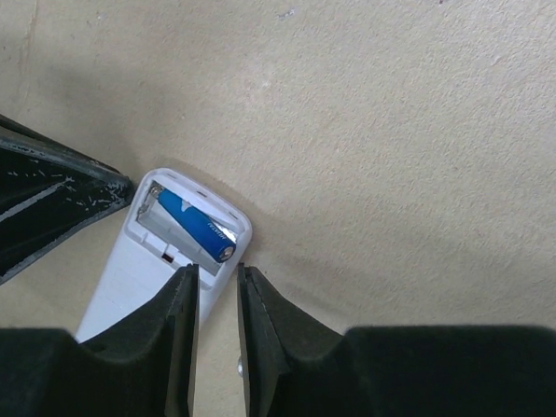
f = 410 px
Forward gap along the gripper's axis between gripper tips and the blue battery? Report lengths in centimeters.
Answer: 2.7 cm
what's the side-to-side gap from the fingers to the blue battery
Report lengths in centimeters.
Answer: left: 1.0 cm
